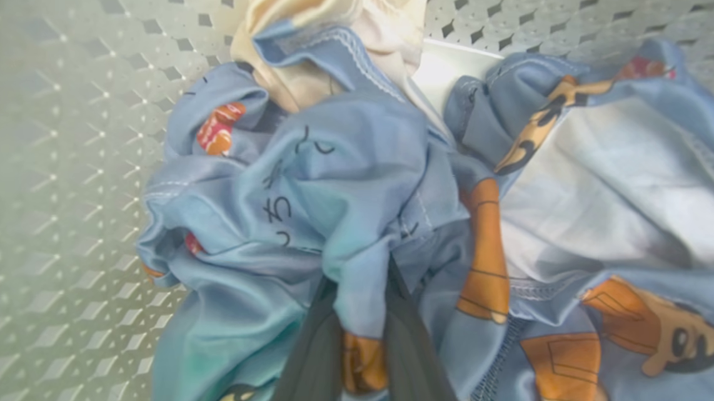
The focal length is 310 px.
What distance is the spot at [678, 395] from the camera at?
a) 5 inches
b) 3 inches
Answer: b
What distance is the spot at [477, 71] from the camera at?
a) 2 inches
b) 5 inches
c) 3 inches
Answer: b
What distance is the spot at [46, 246] from the camera at?
a) 2 inches
b) 5 inches
c) 1 inch
d) 3 inches
Answer: d
What distance is the spot at [590, 255] from the camera at?
a) 3 inches
b) 2 inches
c) 15 inches
d) 7 inches
Answer: a
What distance is the spot at [59, 233] from the camera at?
a) 6 inches
b) 3 inches
c) 2 inches
d) 1 inch
Answer: b
What distance is the spot at [575, 280] from the camera at?
a) 4 inches
b) 1 inch
c) 2 inches
Answer: a
What's the distance from my viewpoint to the spot at [624, 343]? Round it.
Answer: 4 inches
How much is the distance from the spot at [477, 71] to the spot at [46, 246]?
a) 6 inches
b) 12 inches
Answer: a
